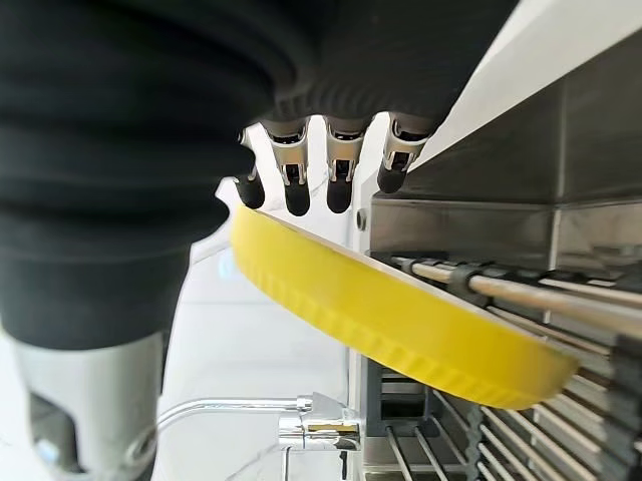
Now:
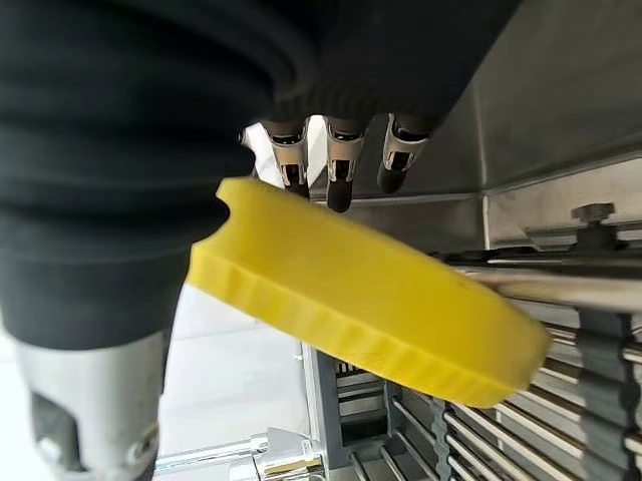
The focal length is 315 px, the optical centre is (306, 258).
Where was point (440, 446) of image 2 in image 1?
[473, 433]
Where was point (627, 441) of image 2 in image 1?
[637, 444]
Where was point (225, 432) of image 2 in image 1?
[273, 389]
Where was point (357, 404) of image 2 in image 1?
[399, 386]
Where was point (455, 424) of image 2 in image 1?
[491, 416]
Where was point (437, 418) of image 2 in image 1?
[474, 409]
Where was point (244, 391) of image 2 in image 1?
[293, 357]
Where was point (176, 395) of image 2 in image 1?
[236, 349]
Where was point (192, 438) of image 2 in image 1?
[244, 388]
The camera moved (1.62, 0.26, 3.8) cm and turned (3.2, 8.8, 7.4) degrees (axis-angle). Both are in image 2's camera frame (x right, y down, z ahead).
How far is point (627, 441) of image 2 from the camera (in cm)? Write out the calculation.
Match in image 1: (637, 444)
Lens distortion: too large to triangulate
Depth ≈ 11.6 cm
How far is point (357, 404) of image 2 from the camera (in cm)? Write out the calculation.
Match in image 1: (399, 386)
Lens distortion: small
Without the rotation = (399, 386) rotated by (-3.2, -8.8, -7.4) degrees = (366, 392)
Shift in y = 392 − 404 = -12 px
Pixels from centre = 392 − 258 = 134 px
Depth = (focal length × move down − pixels from centre × move ahead) / shift = (315 × 0.26 − 134 × 3.8) / (-12) = (81.9 − 509.2) / (-12) = -427.3 / (-12) = 35.6 cm
